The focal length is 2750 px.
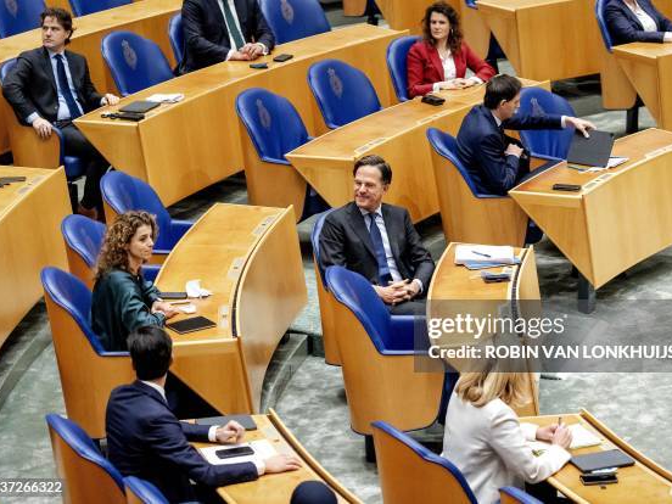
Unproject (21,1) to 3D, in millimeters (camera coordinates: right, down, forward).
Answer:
(-2141, -1702, 18696)

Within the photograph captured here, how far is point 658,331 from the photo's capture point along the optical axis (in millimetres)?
13119

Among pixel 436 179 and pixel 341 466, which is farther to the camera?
pixel 436 179

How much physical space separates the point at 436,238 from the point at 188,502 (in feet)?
22.9

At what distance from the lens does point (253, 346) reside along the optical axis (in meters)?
11.5

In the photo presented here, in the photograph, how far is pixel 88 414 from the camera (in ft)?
36.2

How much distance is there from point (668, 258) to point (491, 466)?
234 inches

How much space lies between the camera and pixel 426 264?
12.5 metres

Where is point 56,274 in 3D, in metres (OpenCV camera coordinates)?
(-1.11, 0.09, 10.96)

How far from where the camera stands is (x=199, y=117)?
51.4 ft

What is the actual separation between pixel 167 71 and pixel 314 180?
298 cm

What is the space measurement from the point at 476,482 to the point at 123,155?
6.21 metres

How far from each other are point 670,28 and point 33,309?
5.33 metres

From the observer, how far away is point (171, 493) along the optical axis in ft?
29.2

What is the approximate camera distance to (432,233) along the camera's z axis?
15865mm

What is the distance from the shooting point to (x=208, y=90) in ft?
52.0

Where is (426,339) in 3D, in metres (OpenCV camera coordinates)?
(0.37, 0.35, 11.19)

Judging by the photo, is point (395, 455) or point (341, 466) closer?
point (395, 455)

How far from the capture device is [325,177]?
14352 mm

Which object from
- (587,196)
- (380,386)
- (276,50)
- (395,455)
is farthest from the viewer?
(276,50)

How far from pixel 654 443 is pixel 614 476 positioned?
2393mm

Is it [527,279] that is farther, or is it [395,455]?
[527,279]

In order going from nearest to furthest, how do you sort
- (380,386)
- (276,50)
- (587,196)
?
(380,386) → (587,196) → (276,50)
